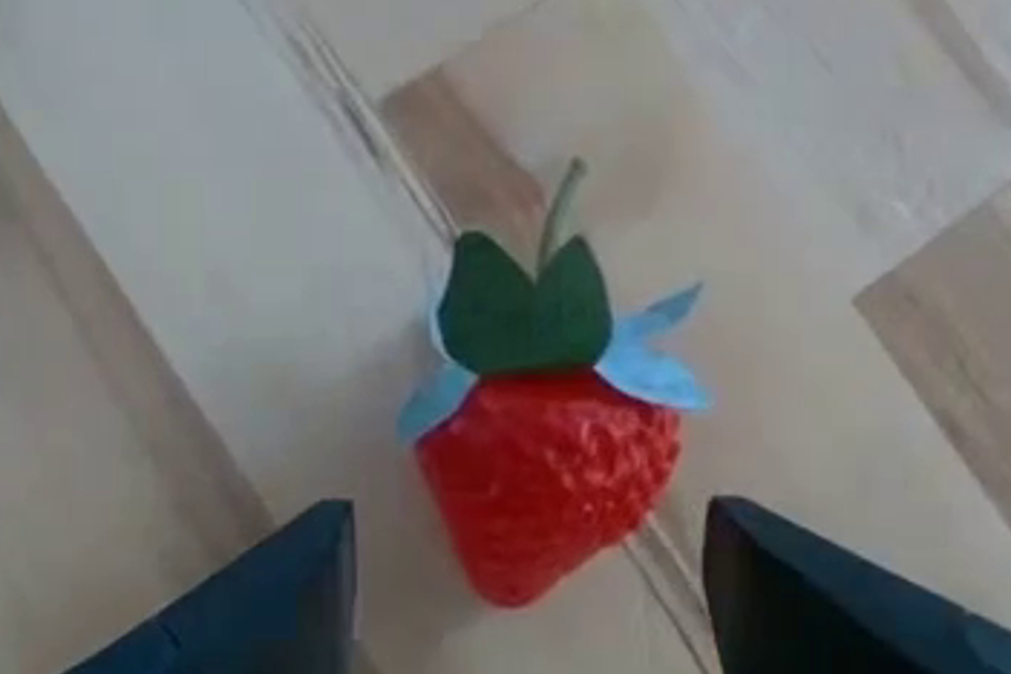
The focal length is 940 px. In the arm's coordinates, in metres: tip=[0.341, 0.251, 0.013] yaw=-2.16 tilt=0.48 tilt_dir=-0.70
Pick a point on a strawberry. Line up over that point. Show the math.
Strawberry: pixel (540, 419)
Going straight down, the gripper lands at: (537, 541)
Offset right in the image: about -0.002 m
Offset up in the image: about 0.013 m
Image right, in the arm's axes = (cos(yaw), sin(yaw)) = (cos(-2.16), sin(-2.16)) = (-0.556, -0.831)
Image up, in the arm's axes = (-sin(yaw), cos(yaw)) = (0.831, -0.556)
Move = offset right * image right + offset up * image up = -0.002 * (-0.556, -0.831) + 0.013 * (0.831, -0.556) = (0.012, -0.006) m
New position = tip + move = (0.341, 0.251) + (0.012, -0.006) = (0.353, 0.245) m
Distance to move = sqrt(0.012^2 + (-0.006)^2) = 0.013 m
Lined up already (within 0.02 m)? 0.013 < 0.02, so yes
